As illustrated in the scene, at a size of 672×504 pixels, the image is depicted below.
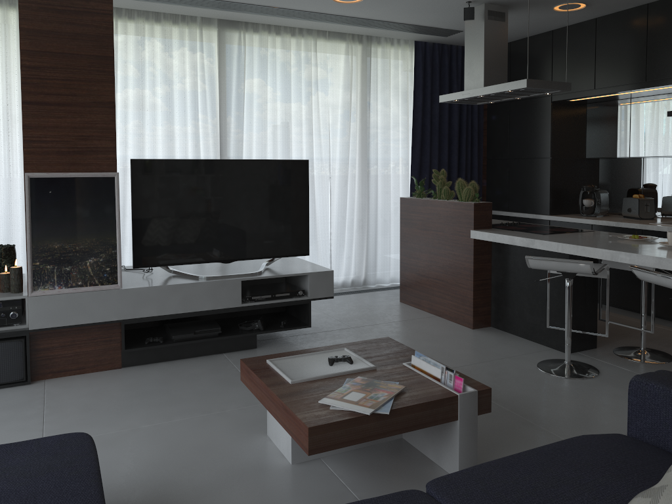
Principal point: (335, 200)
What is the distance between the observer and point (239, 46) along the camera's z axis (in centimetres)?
527

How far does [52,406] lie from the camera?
3.00m

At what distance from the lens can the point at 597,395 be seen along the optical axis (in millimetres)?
3116

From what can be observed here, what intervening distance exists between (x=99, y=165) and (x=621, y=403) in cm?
318

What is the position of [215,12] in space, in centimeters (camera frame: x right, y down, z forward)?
(-102, -159, 493)

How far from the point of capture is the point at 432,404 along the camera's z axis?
2.20 meters

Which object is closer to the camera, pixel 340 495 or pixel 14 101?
pixel 340 495

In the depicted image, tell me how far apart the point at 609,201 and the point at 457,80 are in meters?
2.00

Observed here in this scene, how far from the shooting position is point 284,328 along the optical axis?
3979 millimetres

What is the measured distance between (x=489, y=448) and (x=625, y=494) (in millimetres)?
992

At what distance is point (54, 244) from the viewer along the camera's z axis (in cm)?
335

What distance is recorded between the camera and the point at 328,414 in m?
2.08

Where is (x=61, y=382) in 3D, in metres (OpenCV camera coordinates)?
(-1.58, 1.05, 3.34)

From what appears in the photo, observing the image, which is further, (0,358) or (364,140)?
(364,140)

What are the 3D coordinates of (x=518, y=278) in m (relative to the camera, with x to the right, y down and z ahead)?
(1.32, 0.57, 4.20)

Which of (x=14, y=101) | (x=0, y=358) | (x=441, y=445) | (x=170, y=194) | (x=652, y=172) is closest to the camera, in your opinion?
(x=441, y=445)

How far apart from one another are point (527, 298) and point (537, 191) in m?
1.98

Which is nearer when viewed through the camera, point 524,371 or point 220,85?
point 524,371

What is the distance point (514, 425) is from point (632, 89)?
330 cm

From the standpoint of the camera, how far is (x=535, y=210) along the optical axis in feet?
19.1

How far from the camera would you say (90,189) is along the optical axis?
343 cm

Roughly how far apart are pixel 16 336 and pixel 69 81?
1.50 metres

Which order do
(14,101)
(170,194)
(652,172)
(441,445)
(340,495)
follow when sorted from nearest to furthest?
(340,495) < (441,445) < (170,194) < (14,101) < (652,172)
